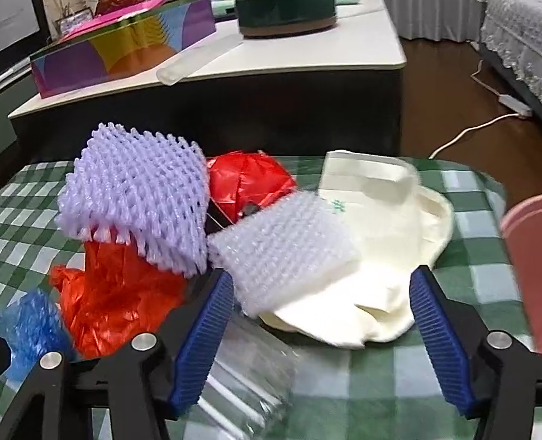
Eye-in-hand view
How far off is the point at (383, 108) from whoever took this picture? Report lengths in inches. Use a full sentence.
The depth of the point at (383, 108) is 11.7 in.
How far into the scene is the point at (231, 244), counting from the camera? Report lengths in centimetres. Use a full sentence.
The estimated depth of the point at (231, 244) from the camera is 19.4 cm.
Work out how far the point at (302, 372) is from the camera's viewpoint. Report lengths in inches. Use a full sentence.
The camera is separated from the point at (302, 372) by 7.4 in.
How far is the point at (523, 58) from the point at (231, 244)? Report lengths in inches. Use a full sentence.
From the point at (523, 58) to the point at (231, 244) it is 47.9 in.
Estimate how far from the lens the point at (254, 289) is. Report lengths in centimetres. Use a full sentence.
Looking through the camera, the point at (254, 289) is about 18.5 cm away.
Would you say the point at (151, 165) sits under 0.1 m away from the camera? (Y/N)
N
